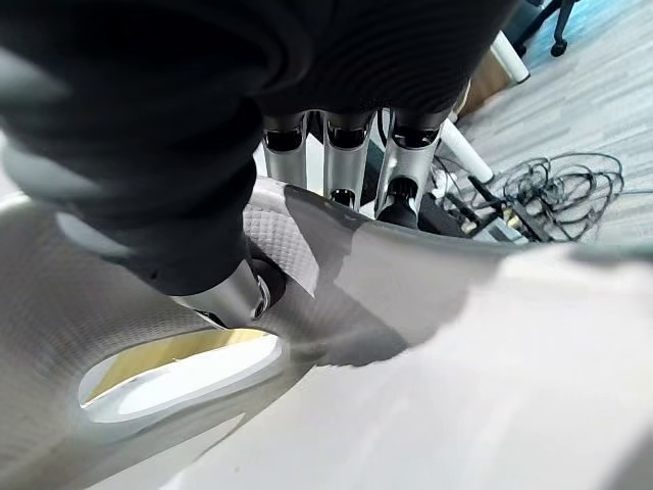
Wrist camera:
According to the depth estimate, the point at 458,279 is 3.9 in from the camera.
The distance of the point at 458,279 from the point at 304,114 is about 3.1 in.
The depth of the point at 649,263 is 3.3 in.
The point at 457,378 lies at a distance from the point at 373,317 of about 1.2 in.
